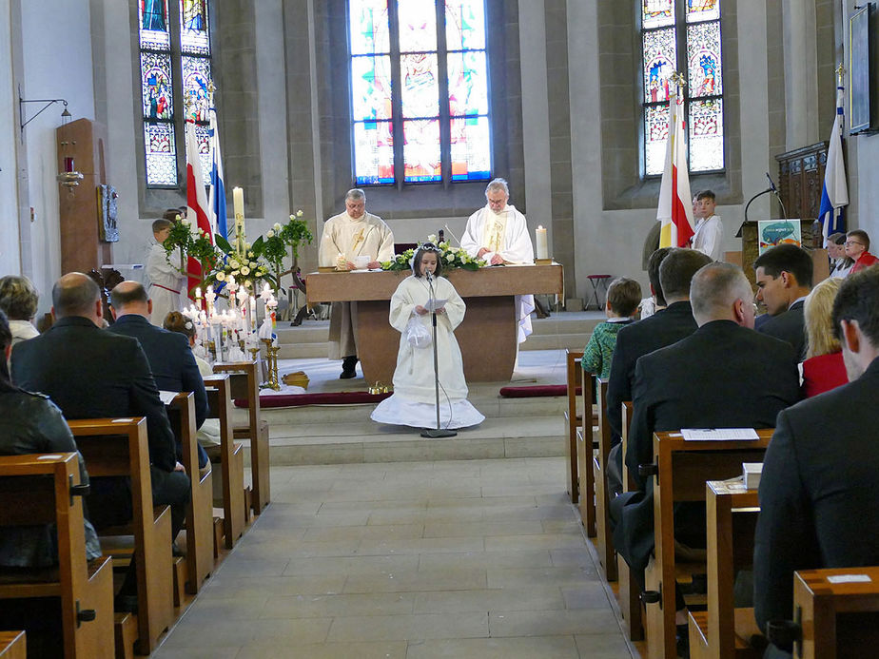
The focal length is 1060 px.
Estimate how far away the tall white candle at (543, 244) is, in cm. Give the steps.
Edges: (540, 225), (542, 260)
True span ≈ 29.3 cm
Span in pixels = √((542 − 540)² + (260 − 225)²) = 35 px
Distance = focal length × true span ÷ span in pixels = 1060 × 29.3 ÷ 35 = 887.4 cm
